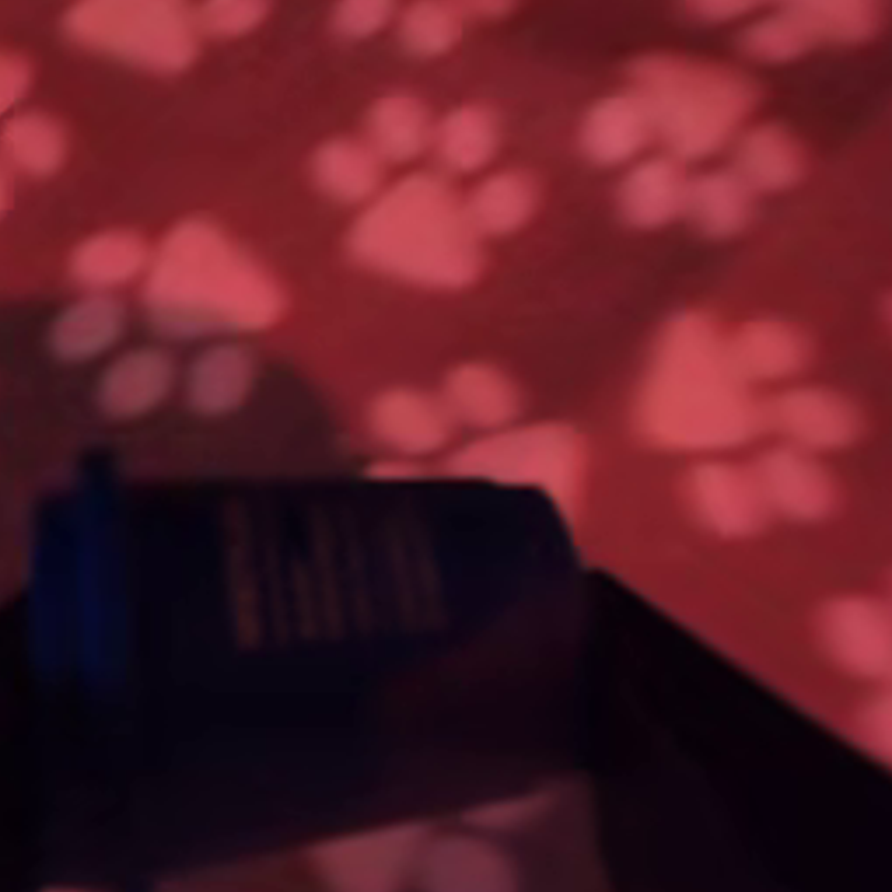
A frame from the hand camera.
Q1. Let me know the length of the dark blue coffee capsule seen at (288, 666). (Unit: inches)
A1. 1.6in

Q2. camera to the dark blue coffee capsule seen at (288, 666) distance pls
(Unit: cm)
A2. 11.0cm

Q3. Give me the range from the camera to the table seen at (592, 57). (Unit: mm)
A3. 250mm

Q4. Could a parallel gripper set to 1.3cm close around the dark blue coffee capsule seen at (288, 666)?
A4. no

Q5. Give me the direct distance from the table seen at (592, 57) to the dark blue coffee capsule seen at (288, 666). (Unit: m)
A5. 0.161m

